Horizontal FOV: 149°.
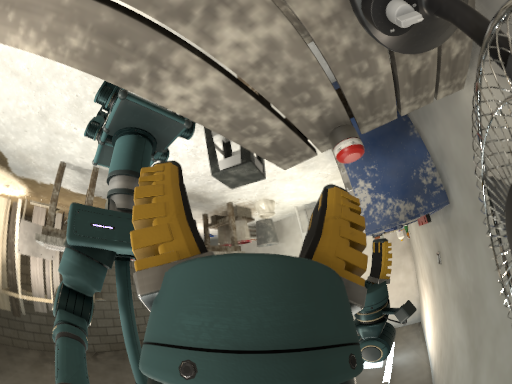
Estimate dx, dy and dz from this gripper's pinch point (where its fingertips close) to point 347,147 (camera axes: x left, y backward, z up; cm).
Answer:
(-17.0, -20.8, 8.6)

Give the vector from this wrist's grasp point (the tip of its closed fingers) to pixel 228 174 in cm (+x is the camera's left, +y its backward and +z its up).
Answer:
(16.1, -103.9, 10.9)

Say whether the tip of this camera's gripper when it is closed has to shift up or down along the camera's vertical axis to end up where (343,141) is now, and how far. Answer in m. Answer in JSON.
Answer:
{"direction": "up", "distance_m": 0.098}

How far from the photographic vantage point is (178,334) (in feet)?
0.101

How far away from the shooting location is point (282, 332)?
0.030m

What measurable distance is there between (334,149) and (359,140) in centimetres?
5.4

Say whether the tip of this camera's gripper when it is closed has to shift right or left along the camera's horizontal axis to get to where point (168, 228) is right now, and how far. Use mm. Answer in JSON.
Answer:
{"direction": "left", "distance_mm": 30}

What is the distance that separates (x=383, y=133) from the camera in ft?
2.793

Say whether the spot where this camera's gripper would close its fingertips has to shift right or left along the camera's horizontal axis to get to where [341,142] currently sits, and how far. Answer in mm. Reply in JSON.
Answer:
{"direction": "right", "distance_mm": 163}

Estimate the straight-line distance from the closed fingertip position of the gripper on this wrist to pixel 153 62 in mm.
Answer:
205

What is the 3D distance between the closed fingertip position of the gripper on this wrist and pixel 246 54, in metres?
0.184

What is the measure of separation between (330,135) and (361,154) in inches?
2.86

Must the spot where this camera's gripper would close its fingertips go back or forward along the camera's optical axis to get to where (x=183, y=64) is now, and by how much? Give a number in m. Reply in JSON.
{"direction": "forward", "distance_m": 0.071}

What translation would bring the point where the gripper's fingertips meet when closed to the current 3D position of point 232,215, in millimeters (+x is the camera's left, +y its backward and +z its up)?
(338, -2692, -336)

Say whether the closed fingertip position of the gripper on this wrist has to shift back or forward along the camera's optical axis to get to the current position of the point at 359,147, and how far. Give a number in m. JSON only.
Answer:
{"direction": "forward", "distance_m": 0.204}

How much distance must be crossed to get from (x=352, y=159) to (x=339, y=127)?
6.8 cm

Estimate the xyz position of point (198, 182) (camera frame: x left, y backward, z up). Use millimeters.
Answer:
(652, -2155, 108)

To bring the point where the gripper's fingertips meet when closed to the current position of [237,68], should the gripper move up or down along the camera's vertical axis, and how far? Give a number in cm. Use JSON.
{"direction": "up", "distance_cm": 15.8}

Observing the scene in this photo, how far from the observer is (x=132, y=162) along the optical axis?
1.858ft

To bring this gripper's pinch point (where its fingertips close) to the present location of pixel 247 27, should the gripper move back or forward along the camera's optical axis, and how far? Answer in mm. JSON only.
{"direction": "forward", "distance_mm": 41}
